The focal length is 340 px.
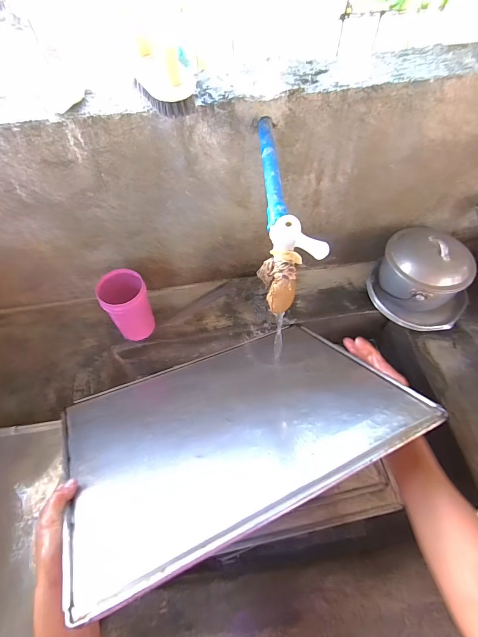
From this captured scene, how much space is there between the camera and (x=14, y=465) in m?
0.583

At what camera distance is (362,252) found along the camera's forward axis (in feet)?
2.551

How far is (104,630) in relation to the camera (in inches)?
18.32

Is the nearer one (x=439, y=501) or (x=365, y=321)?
(x=439, y=501)

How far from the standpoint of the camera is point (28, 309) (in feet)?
2.508

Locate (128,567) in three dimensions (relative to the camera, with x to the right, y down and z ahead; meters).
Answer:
(-0.104, 0.236, 0.309)

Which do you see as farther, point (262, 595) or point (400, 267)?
point (400, 267)

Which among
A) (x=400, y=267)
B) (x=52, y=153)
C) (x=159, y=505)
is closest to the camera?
(x=159, y=505)

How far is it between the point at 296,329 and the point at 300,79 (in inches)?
15.68

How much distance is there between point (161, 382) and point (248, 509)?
268mm

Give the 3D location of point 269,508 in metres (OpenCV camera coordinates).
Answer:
(0.031, 0.196, 0.342)

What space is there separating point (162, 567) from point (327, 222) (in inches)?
24.54

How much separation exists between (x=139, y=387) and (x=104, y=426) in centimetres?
8.9

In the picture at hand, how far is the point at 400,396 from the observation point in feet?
1.504

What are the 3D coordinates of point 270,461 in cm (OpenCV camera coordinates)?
(3.7, 16.7, 39.1)

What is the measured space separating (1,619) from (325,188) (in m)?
0.859

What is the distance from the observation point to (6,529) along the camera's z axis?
0.536m

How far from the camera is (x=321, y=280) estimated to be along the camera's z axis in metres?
0.784

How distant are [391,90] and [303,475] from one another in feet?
1.723

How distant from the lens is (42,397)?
649 millimetres

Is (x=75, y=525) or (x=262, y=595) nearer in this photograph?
(x=75, y=525)

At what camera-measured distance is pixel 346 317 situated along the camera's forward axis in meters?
0.740

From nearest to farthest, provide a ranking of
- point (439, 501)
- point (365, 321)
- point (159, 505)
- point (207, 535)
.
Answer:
point (207, 535) → point (159, 505) → point (439, 501) → point (365, 321)
